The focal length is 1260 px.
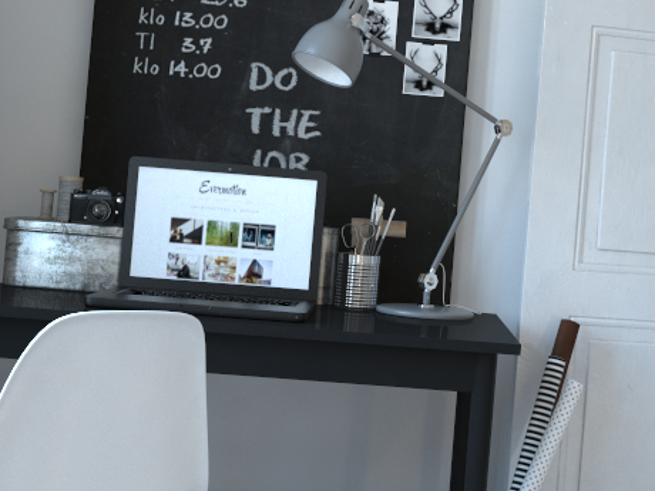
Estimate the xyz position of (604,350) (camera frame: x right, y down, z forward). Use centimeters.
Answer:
(68, 26, 308)

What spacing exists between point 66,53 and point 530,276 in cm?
131

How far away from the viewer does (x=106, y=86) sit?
3216 millimetres

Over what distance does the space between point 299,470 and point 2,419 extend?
55.9 inches

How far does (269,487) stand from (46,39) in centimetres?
128

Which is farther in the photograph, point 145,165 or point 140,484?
point 145,165

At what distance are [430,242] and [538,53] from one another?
55cm

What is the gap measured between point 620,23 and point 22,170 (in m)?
1.55

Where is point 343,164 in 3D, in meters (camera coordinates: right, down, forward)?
(0.04, -0.20, 3.19)

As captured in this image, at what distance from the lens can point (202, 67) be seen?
320 centimetres

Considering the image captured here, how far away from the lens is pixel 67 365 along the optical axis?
1.96 meters

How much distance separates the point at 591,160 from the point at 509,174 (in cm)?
24

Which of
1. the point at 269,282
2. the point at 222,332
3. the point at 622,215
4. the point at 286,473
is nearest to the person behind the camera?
the point at 222,332

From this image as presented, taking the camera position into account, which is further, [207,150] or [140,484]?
[207,150]

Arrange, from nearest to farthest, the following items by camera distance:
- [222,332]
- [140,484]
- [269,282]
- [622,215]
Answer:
[140,484] → [222,332] → [269,282] → [622,215]

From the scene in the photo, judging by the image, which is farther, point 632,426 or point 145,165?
point 632,426

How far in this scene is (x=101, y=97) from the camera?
3.22 metres

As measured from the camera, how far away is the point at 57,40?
129 inches

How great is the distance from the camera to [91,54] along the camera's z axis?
3.22 metres

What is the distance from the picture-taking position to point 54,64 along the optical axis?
3.28 metres

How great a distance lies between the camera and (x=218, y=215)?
2884 millimetres

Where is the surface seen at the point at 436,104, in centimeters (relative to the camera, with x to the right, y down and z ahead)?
(28, -36, 317)

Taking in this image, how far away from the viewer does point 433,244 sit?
125 inches
